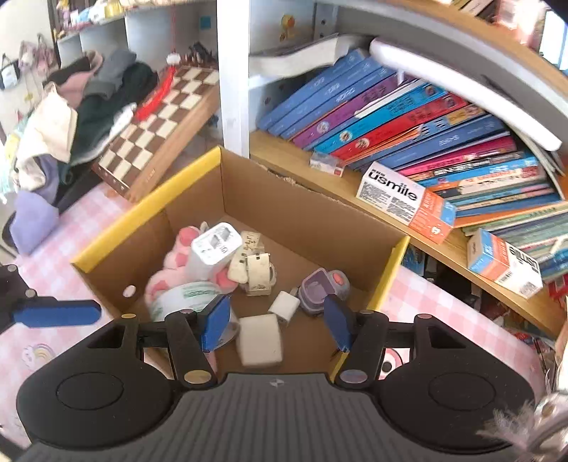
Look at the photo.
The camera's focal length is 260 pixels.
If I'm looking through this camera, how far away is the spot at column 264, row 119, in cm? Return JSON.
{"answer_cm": 44.7}
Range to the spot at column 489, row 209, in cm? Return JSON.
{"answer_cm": 29.3}
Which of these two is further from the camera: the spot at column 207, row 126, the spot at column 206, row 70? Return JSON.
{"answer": "spot at column 207, row 126"}
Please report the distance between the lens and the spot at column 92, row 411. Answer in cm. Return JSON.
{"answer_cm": 3.7}
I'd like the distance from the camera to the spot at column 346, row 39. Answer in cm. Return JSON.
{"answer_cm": 25.8}
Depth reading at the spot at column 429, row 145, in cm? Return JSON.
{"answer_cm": 30.4}
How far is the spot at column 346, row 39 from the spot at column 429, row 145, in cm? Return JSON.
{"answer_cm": 17.9}
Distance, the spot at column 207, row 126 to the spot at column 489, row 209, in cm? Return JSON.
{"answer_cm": 52.2}
